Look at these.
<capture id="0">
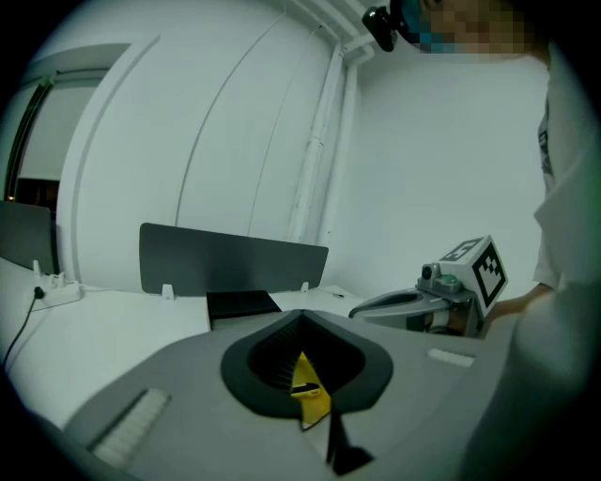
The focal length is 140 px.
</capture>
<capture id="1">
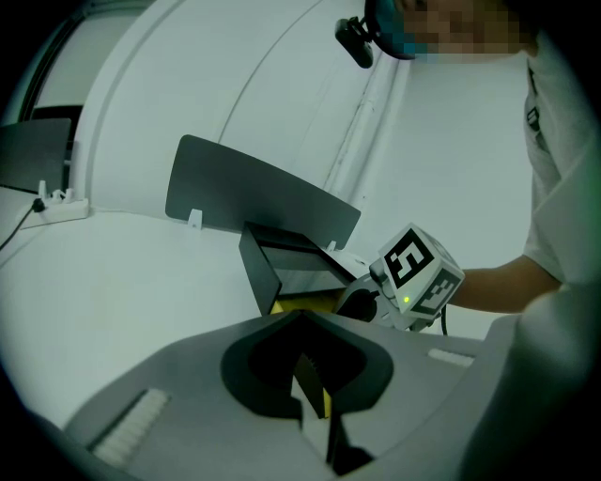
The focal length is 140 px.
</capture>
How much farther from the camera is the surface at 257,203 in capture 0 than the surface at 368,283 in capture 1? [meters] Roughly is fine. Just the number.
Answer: 0.42
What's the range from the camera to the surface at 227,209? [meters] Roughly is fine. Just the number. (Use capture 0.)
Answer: 0.55
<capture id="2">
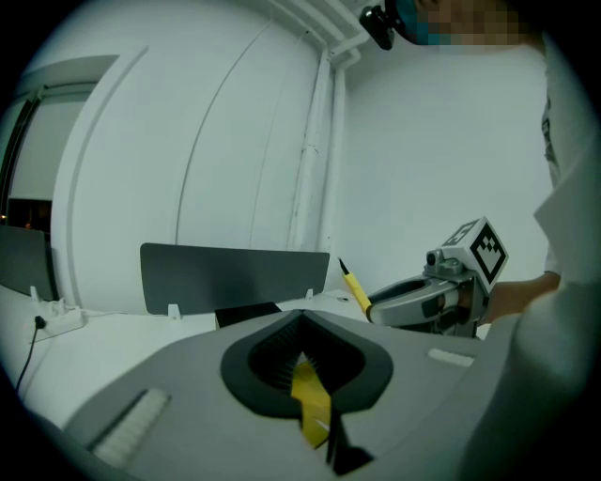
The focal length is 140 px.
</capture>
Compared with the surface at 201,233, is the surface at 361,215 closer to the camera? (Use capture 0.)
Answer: no
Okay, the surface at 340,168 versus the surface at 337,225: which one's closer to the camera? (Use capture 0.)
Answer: surface at 340,168
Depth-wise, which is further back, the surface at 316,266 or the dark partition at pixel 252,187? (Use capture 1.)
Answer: dark partition at pixel 252,187
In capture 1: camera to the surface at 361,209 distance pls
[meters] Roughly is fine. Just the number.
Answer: 0.76
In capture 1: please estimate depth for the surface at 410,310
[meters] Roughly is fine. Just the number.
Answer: 0.11
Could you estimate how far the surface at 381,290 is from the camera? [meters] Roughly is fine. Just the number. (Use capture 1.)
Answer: 0.17
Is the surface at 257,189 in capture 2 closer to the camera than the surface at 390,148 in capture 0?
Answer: yes
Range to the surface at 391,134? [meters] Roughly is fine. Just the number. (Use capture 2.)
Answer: 0.76
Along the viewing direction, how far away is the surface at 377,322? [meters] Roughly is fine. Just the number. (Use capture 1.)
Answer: 0.15
